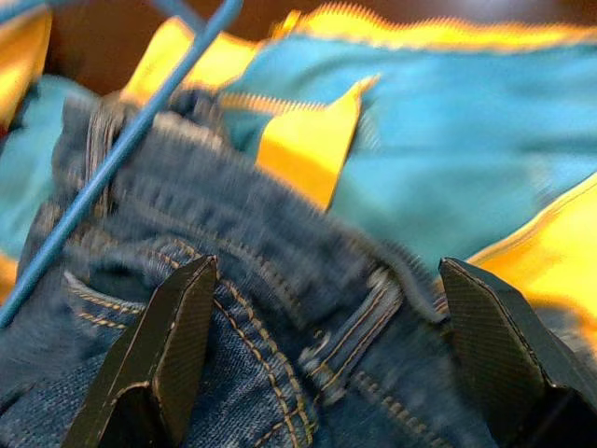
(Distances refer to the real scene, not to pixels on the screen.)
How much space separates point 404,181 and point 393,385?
0.264 ft

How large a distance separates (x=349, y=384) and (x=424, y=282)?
0.041 metres

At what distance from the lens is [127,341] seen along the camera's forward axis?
0.074 meters

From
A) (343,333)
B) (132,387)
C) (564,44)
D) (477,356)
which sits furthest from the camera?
(564,44)

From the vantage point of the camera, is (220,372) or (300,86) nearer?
(220,372)

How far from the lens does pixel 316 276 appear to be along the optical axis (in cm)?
12.1

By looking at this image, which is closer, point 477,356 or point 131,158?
point 477,356

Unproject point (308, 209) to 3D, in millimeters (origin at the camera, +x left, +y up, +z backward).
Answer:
(-3, 3, -130)

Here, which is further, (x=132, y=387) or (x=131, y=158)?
(x=131, y=158)

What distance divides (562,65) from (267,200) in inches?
6.22

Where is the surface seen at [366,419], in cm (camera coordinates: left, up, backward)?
(-2.1, -6.2, -11.6)

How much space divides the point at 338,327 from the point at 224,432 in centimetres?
4.5

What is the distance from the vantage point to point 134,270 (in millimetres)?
116

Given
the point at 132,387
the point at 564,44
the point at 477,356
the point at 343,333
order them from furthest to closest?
the point at 564,44, the point at 343,333, the point at 477,356, the point at 132,387

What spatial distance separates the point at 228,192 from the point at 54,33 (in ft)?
0.808

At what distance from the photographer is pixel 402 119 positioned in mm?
174

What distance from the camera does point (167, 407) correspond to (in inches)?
2.75

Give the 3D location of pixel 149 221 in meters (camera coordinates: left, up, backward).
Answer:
(0.056, -0.001, -0.141)

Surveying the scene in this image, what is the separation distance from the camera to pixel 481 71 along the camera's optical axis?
0.185 metres

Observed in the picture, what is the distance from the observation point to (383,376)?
0.118 meters

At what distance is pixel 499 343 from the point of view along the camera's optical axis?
79mm

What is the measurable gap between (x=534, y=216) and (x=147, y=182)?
0.500 feet

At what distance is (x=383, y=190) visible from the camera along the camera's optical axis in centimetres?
15.6
